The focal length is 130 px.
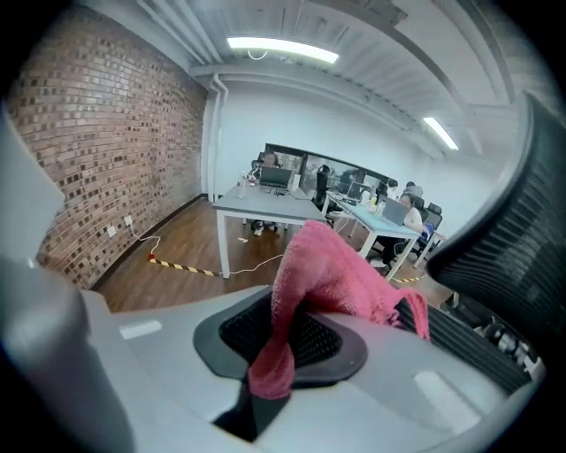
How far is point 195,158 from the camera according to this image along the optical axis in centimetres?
225.2

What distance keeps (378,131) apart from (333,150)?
1.29 meters

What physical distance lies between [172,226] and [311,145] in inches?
116.96

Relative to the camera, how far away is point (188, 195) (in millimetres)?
2333

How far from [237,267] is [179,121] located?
7.790 feet

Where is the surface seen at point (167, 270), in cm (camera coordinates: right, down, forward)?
(-116.8, 46.5, 106.9)

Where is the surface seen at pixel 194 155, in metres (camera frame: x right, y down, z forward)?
(-1.754, -1.368, 2.188)

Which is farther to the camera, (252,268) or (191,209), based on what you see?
(191,209)

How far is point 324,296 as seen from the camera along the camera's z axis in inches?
3.39

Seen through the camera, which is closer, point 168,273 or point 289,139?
point 168,273

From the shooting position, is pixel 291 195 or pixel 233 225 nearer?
pixel 291 195

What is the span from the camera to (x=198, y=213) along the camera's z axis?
86.79 inches

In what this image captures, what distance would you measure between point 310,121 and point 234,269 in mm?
2933

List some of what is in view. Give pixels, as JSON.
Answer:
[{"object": "pink cloth", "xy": [329, 270]}]

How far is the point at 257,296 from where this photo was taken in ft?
0.26

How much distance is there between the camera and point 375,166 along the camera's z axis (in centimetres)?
282.2

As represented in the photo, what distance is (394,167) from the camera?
110.37 inches

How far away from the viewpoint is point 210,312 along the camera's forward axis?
0.06m
